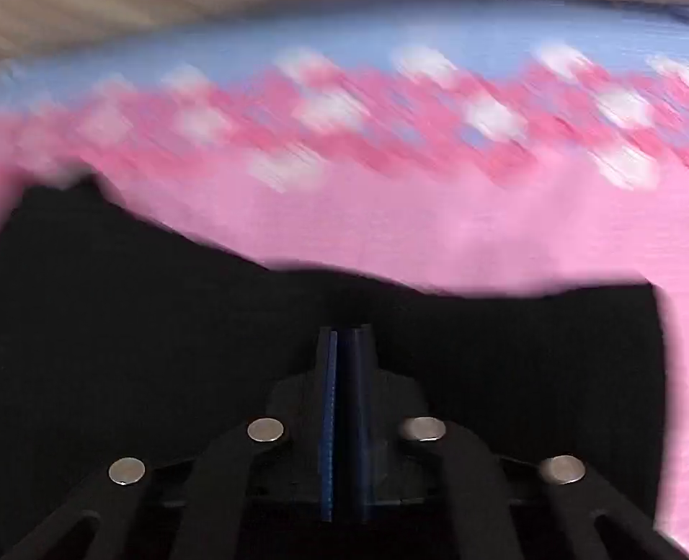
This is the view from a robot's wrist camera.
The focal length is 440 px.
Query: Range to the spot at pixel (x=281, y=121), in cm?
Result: approximately 28.2 cm
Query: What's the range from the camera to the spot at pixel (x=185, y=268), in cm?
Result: approximately 16.7 cm
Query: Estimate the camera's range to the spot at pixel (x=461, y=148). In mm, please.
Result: approximately 241 mm
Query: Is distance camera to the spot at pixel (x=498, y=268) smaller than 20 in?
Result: yes
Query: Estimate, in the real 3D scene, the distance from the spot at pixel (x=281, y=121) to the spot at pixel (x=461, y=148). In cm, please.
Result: approximately 12.1 cm
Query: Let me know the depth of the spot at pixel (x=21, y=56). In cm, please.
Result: approximately 40.9 cm
